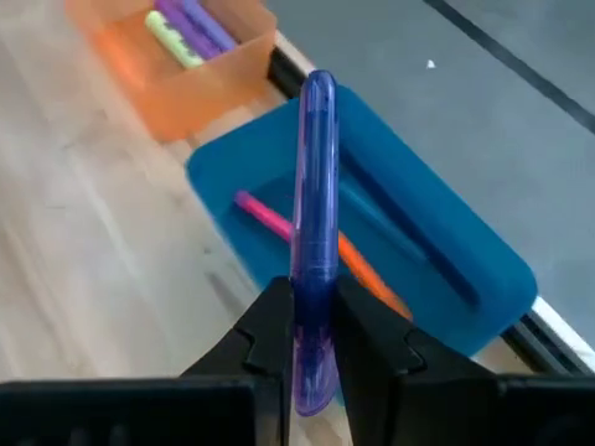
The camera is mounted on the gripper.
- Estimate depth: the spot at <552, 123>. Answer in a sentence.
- The estimated depth of the spot at <552, 123> from the camera is 1450 millimetres.
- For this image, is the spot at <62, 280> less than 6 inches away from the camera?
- nope
